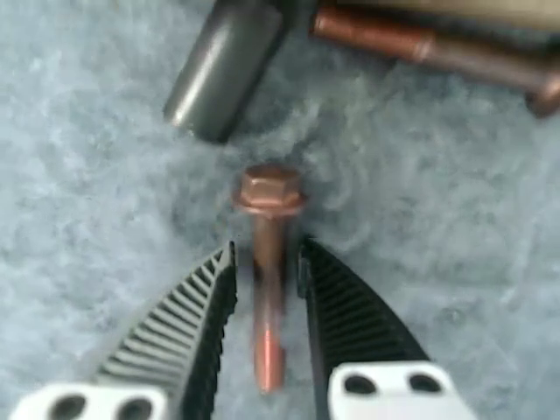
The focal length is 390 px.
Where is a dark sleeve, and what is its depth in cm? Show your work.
Position in the image: (223, 74)
Endpoints: (192, 48), (257, 82)
Apparent size = sqrt((257 - 192)^2 + (82 - 48)^2) = 73 px
Actual size: about 1.7 cm
Depth = focal length * actual size / apparent size = 390 * 1.7 / 73 = 9.1 cm
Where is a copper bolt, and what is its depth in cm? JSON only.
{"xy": [269, 187], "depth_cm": 10.5}
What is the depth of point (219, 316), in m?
0.101
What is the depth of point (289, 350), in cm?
13.2
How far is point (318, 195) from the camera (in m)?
0.114
